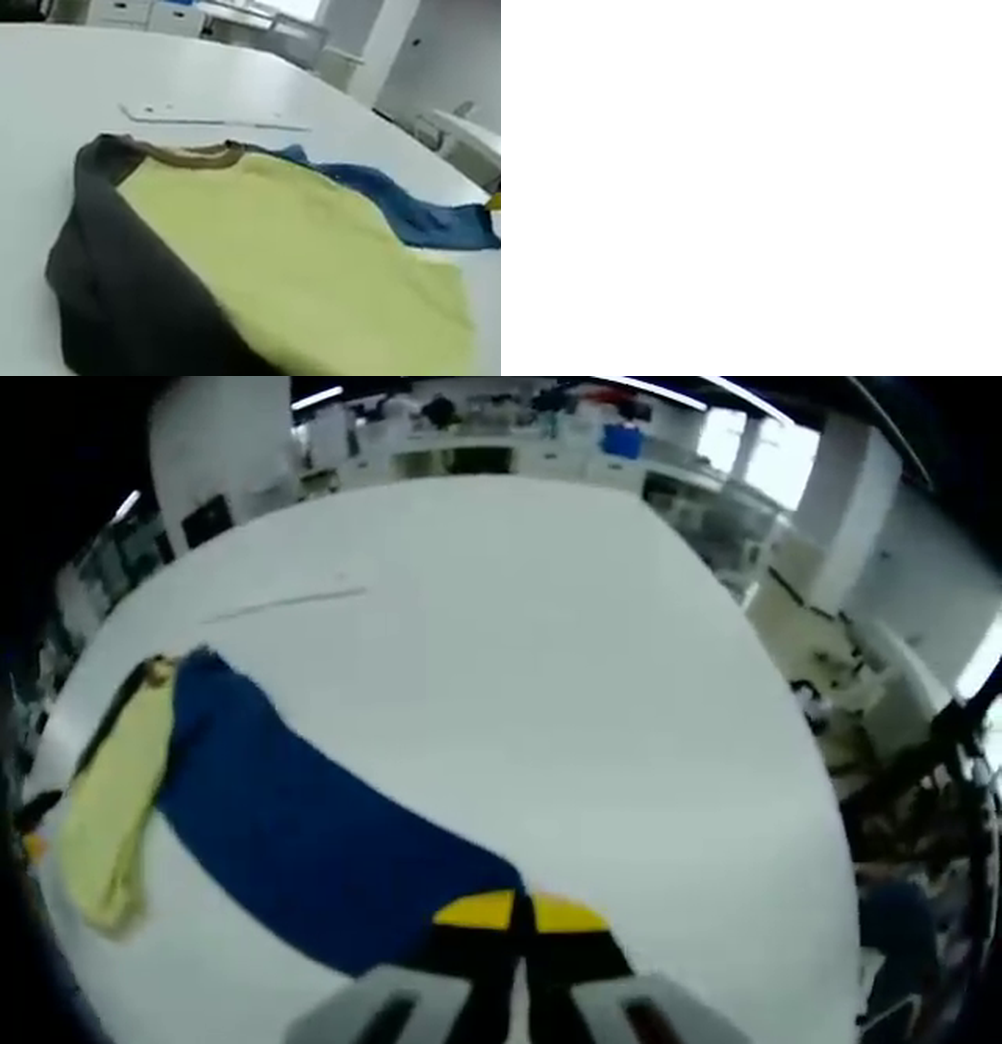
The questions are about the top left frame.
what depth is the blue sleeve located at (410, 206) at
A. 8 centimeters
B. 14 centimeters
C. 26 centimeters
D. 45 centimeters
D
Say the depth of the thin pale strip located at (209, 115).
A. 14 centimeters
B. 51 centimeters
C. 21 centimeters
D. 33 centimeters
B
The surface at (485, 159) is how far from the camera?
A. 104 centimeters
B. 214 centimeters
B
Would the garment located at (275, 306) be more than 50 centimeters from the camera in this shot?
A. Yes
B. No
B
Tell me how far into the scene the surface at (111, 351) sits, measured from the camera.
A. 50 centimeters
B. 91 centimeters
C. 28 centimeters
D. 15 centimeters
D
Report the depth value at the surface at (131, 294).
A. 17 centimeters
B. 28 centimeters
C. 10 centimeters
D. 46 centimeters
A
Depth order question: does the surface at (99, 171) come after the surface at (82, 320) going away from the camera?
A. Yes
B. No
A
